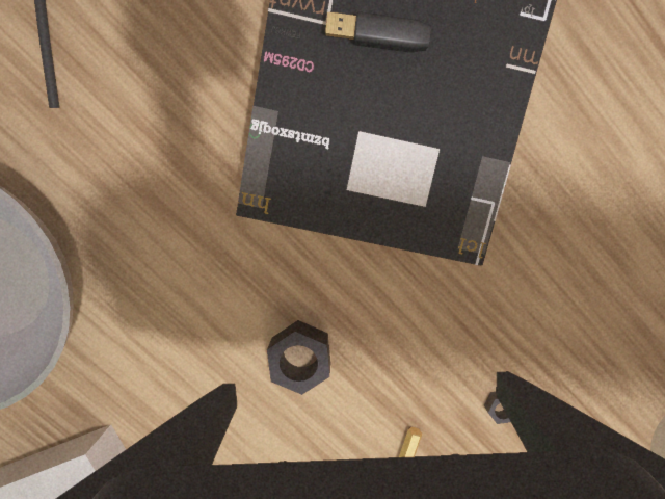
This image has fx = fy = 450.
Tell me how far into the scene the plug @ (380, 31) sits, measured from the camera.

18.2cm

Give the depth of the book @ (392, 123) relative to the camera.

20.2cm

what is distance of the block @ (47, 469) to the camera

24.9cm

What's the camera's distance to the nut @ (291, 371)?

25.4cm

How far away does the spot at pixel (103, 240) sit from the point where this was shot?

25.0cm

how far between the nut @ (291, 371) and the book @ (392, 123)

14.4cm

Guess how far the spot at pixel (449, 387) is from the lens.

26.2cm

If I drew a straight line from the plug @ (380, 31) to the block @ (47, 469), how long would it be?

27.6cm

